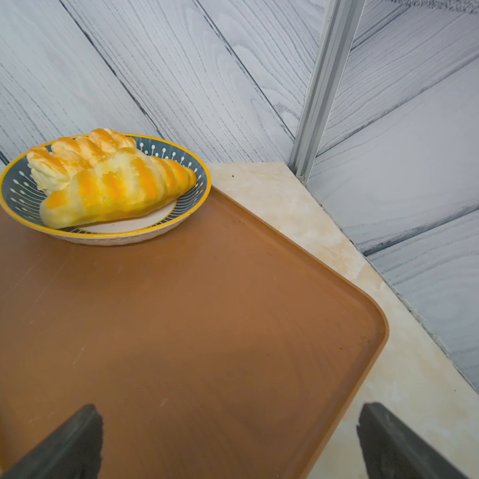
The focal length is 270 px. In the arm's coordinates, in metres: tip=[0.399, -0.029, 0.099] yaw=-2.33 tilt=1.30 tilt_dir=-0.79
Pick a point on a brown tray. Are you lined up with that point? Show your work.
Brown tray: pixel (218, 343)
Spot straight below the gripper: (216, 469)
Offset right in the picture ≈ -0.002 m
Offset up in the picture ≈ 0.074 m
Picture right, in the arm's axes = (cos(yaw), sin(yaw)) = (cos(-2.33), sin(-2.33)) = (-0.688, -0.725)
Picture up, in the arm's axes = (-sin(yaw), cos(yaw)) = (0.725, -0.688)
Move = offset right * picture right + offset up * picture up = -0.002 * (-0.688, -0.725) + 0.074 * (0.725, -0.688) = (0.055, -0.049) m
Target = tip + move = (0.399, -0.029) + (0.055, -0.049) = (0.454, -0.078) m
Distance to move = sqrt(0.055^2 + (-0.049)^2) = 0.074 m
Lined up (within 0.02 m)? 0.074 >= 0.02, so no
